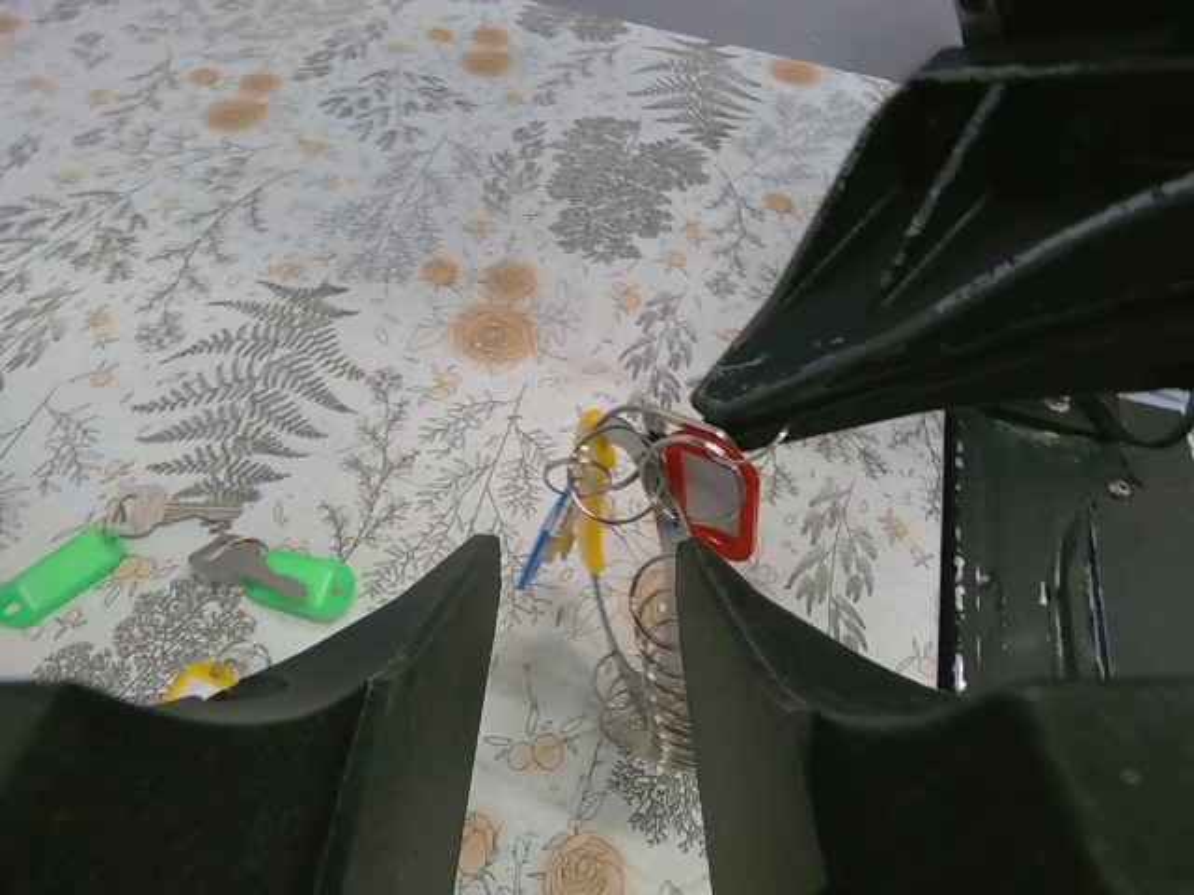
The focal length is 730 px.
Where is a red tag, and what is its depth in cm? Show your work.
Location: (719, 504)
Edge pixels: (682, 507), (759, 473)
Size in the image = √((759 − 682)² + (507 − 473)²) = 84 px
Physical size ≈ 1.8 cm
Distance from the camera = focal length × physical size ÷ size in the image = 730 × 1.8 ÷ 84 = 15.6 cm
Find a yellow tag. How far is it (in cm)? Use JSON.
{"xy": [206, 675], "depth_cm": 25.9}
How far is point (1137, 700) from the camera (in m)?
0.03
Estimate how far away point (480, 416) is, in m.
0.34
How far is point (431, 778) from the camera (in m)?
0.09
